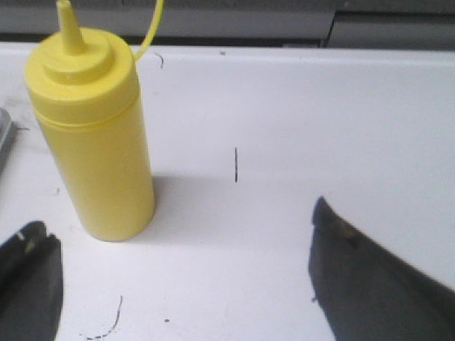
Question: Annotating this image, I draw a line starting at the gripper and ending at the bottle located at (81, 76). Does it head right or left?
Answer: left

Question: If I rotate the picture 90 degrees clockwise, is the gripper above or below the bottle located at (81, 76)?
Answer: below

